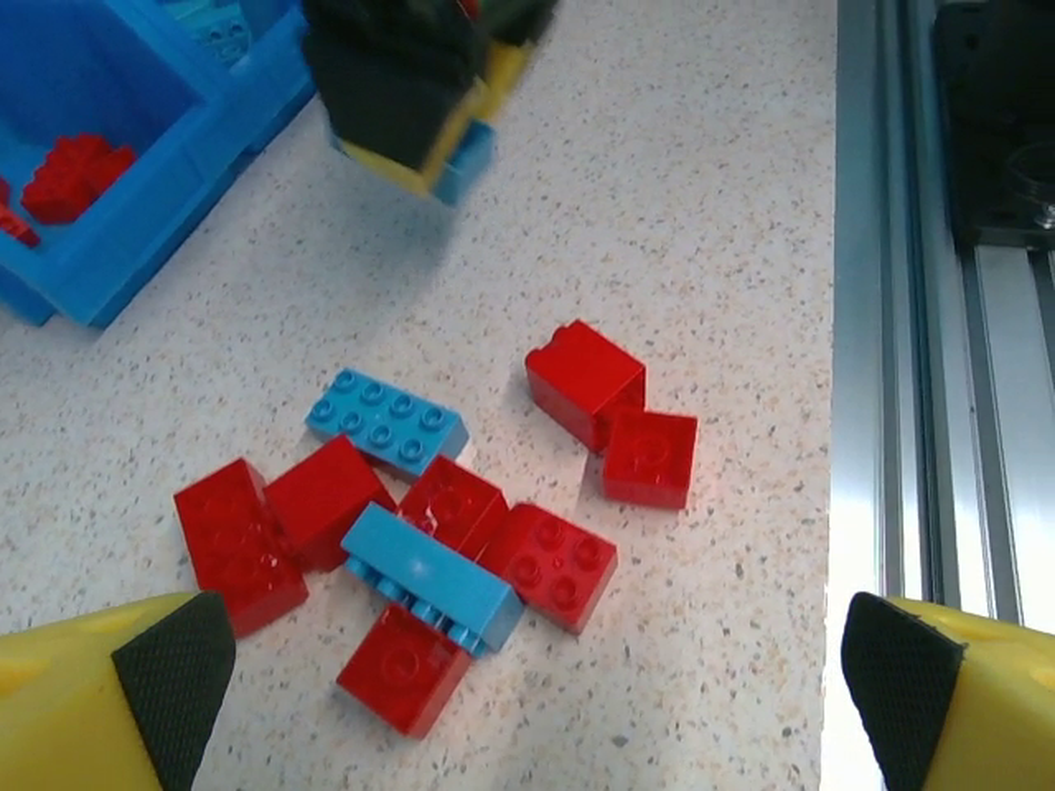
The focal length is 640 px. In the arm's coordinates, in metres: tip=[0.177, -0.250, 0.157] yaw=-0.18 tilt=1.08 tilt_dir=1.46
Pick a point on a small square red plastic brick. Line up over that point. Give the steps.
Small square red plastic brick: pixel (653, 444)
Spot straight below the gripper: (597, 746)
Error right in the picture ≈ 0.028 m
Error up in the picture ≈ 0.100 m
Picture right, in the arm's axes = (cos(yaw), sin(yaw)) = (cos(-0.18), sin(-0.18)) = (0.984, -0.179)
Picture up, in the arm's axes = (-sin(yaw), cos(yaw)) = (0.179, 0.984)
Move = error right * picture right + error up * picture up = 0.028 * (0.984, -0.179) + 0.100 * (0.179, 0.984) = (0.045, 0.093) m
New position = tip + move = (0.177, -0.250) + (0.045, 0.093) = (0.222, -0.157) m
Distance to move = sqrt(0.045^2 + 0.093^2) = 0.103 m
Lined up already (within 0.02 m)? 0.103 >= 0.02, so no
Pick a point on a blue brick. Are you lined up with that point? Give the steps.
Blue brick: pixel (398, 427)
Spot straight below the gripper: (597, 746)
Error right in the picture ≈ -0.076 m
Error up in the picture ≈ 0.116 m
Picture right, in the arm's axes = (cos(yaw), sin(yaw)) = (cos(-0.18), sin(-0.18)) = (0.984, -0.179)
Picture up, in the arm's axes = (-sin(yaw), cos(yaw)) = (0.179, 0.984)
Move = error right * picture right + error up * picture up = -0.076 * (0.984, -0.179) + 0.116 * (0.179, 0.984) = (-0.054, 0.128) m
New position = tip + move = (0.177, -0.250) + (-0.054, 0.128) = (0.123, -0.122) m
Distance to move = sqrt((-0.054)^2 + 0.128^2) = 0.139 m
Lined up (within 0.02 m)? 0.139 >= 0.02, so no
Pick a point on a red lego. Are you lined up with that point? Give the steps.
Red lego: pixel (404, 671)
Spot straight below the gripper: (597, 746)
Error right in the picture ≈ -0.061 m
Error up in the picture ≈ 0.019 m
Picture right, in the arm's axes = (cos(yaw), sin(yaw)) = (cos(-0.18), sin(-0.18)) = (0.984, -0.179)
Picture up, in the arm's axes = (-sin(yaw), cos(yaw)) = (0.179, 0.984)
Move = error right * picture right + error up * picture up = -0.061 * (0.984, -0.179) + 0.019 * (0.179, 0.984) = (-0.057, 0.030) m
New position = tip + move = (0.177, -0.250) + (-0.057, 0.030) = (0.120, -0.220) m
Distance to move = sqrt((-0.057)^2 + 0.030^2) = 0.064 m
Lined up (within 0.02 m)? 0.064 >= 0.02, so no
